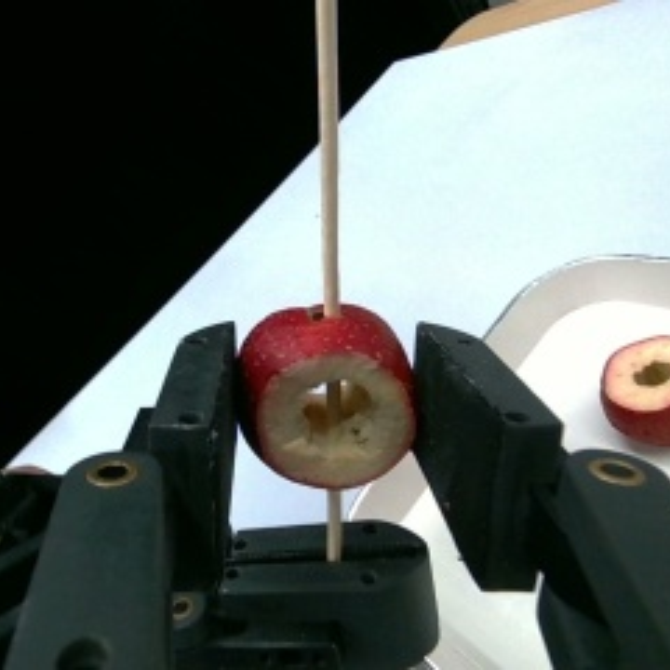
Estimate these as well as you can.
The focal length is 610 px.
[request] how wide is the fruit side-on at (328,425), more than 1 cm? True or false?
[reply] True.
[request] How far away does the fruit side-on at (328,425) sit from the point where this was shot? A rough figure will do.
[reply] It's roughly 8 cm from the lens.
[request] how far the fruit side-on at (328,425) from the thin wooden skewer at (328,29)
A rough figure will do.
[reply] Around 7 cm, point to point.
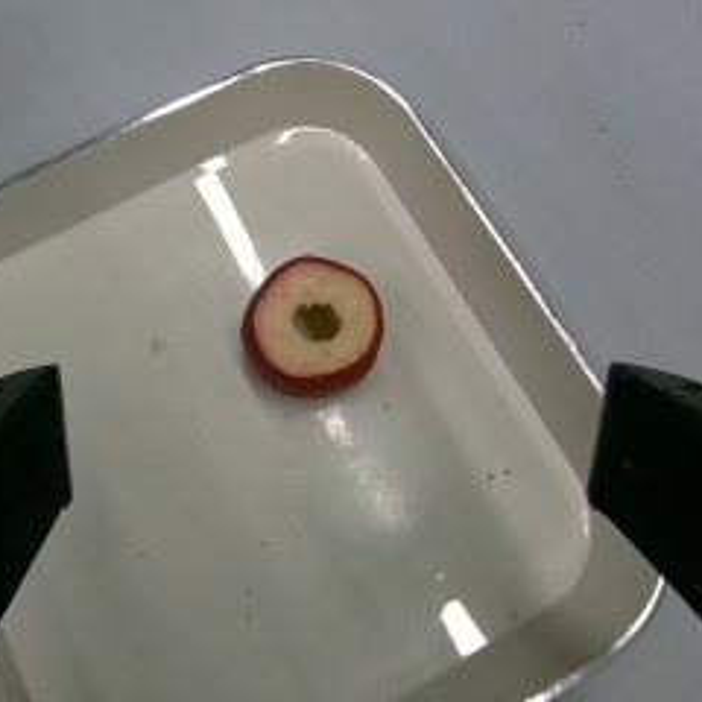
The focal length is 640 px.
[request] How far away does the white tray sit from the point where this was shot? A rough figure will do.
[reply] It's roughly 14 cm from the lens.
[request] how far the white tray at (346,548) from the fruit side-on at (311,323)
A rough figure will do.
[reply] Around 5 cm, point to point.
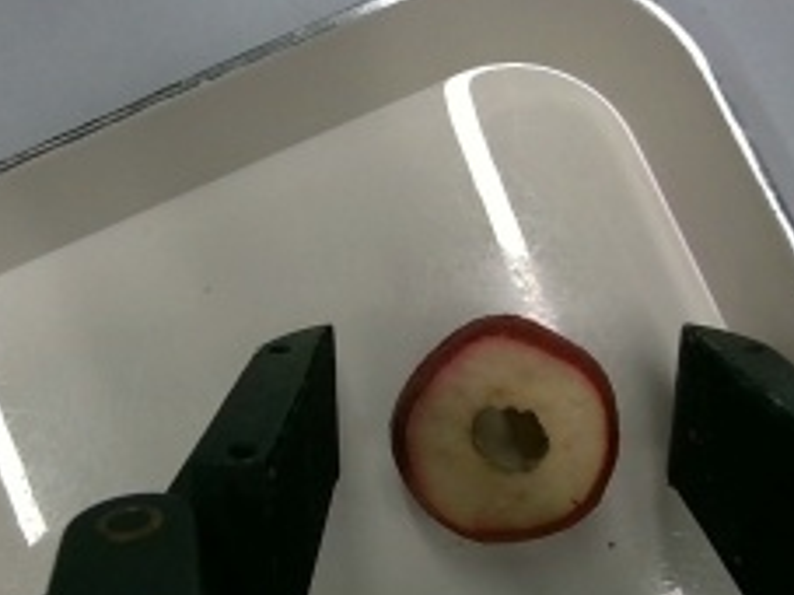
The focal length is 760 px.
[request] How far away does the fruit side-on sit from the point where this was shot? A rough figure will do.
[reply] It's roughly 10 cm from the lens.
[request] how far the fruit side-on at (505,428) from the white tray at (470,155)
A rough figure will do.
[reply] Around 5 cm, point to point.
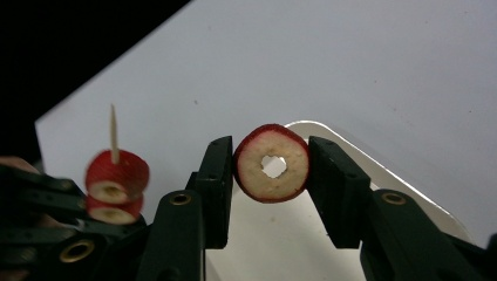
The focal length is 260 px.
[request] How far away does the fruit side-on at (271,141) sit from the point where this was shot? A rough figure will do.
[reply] It's roughly 8 cm from the lens.
